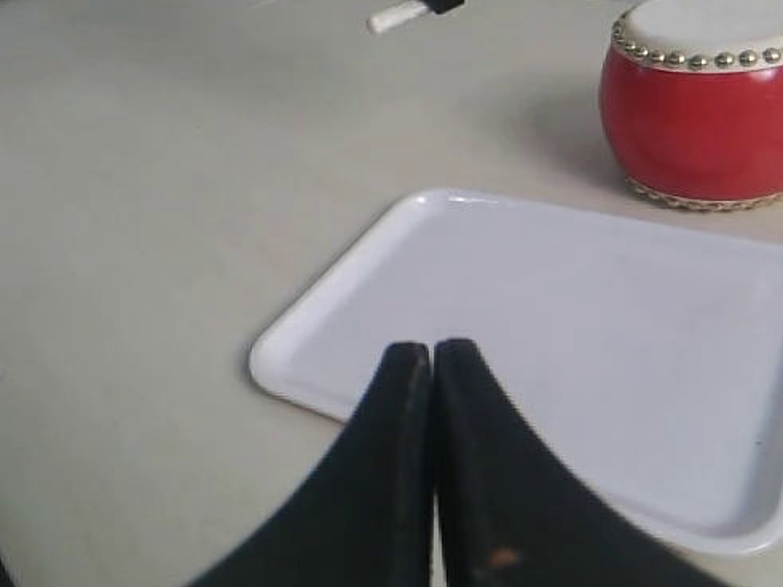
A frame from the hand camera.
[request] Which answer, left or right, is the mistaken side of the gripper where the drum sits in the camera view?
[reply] left
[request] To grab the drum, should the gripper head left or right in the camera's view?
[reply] right
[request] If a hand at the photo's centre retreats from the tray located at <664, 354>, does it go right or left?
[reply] left
